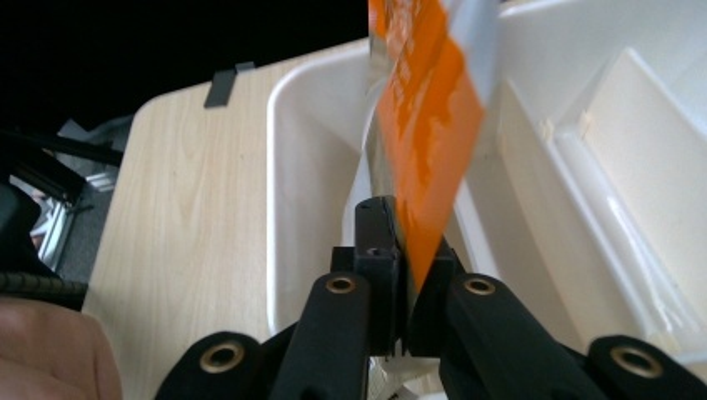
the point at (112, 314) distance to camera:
0.231 m
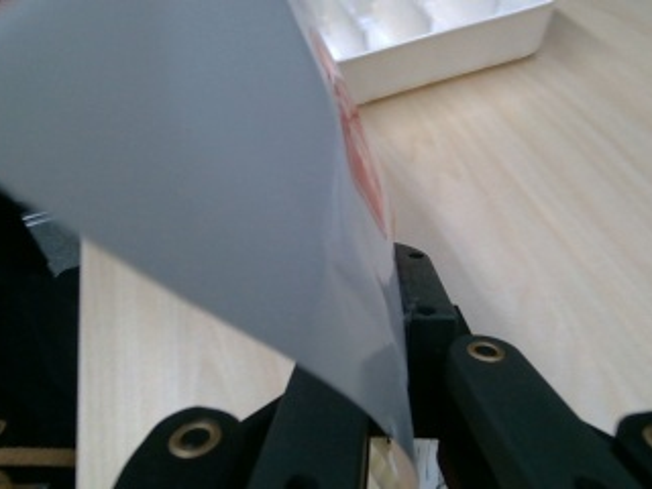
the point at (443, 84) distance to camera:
0.364 m
